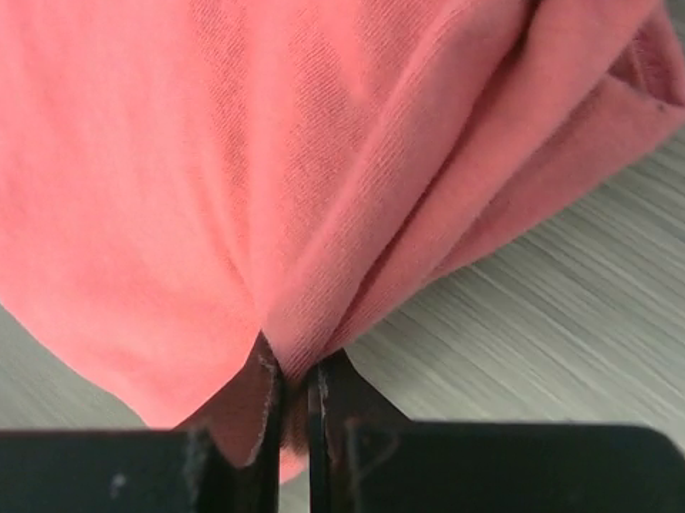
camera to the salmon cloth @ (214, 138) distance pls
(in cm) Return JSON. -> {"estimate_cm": 15.9}
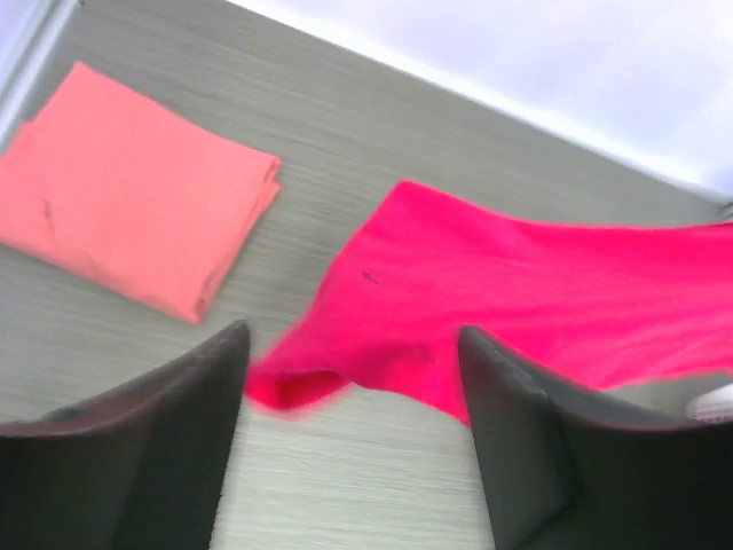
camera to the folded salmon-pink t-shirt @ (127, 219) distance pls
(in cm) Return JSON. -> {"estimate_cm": 45.1}
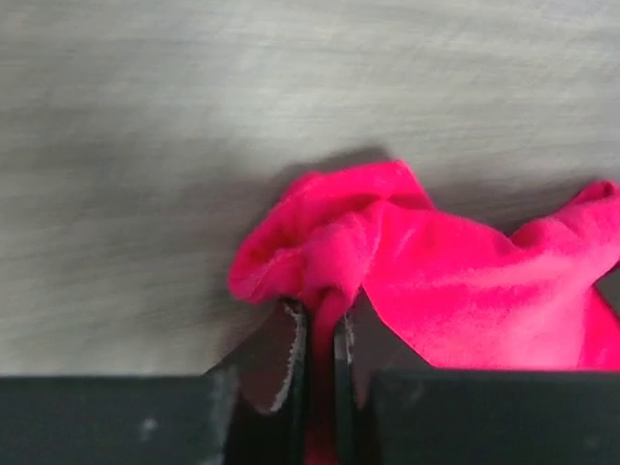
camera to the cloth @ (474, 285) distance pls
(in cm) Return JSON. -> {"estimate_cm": 17.0}
